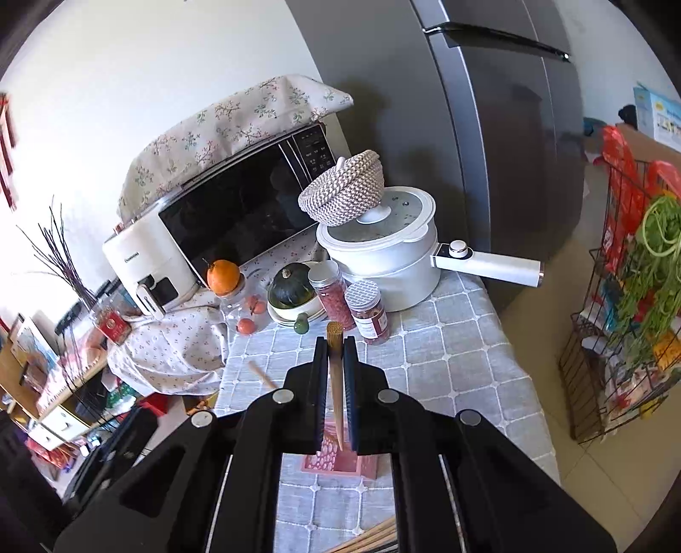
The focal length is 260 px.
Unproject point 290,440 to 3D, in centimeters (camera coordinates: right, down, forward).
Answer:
(-1.3, 4.6, 6.5)

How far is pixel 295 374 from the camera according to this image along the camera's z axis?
0.09 m

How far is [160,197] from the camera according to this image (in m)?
0.47

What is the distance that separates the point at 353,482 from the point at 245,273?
0.56m

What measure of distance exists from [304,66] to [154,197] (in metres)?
0.71

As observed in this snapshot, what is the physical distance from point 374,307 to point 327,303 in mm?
101

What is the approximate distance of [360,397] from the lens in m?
0.08

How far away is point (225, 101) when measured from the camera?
442mm

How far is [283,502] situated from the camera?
30.5cm

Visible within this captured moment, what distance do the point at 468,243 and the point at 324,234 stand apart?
378 millimetres

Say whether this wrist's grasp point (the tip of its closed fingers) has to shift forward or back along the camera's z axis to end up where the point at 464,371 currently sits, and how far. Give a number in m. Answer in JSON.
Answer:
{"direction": "forward", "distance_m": 0.253}

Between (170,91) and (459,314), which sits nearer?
(459,314)

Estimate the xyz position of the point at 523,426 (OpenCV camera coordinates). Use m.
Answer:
(0.277, 0.214, 0.267)

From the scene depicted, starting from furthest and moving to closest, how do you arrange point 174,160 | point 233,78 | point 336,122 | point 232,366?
point 336,122 > point 233,78 > point 232,366 > point 174,160

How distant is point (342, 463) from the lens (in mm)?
277

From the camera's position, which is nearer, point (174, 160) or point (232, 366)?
point (174, 160)

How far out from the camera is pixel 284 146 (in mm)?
559

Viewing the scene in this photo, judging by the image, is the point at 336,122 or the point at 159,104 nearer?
the point at 159,104

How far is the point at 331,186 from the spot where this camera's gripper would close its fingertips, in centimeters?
34.8

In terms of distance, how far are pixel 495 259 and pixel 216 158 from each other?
0.60 m

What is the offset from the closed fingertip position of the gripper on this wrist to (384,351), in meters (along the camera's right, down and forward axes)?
(0.092, 0.096, 0.350)

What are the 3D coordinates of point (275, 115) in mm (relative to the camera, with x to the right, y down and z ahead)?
(-136, -375, 494)

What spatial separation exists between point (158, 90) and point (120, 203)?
525 millimetres

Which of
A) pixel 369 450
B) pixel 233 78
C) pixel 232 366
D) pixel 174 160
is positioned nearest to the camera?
pixel 369 450

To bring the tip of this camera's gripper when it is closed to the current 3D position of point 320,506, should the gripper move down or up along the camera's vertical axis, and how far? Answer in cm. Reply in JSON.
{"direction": "down", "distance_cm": 30.6}

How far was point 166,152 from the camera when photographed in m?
0.44

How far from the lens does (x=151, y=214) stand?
1.932ft
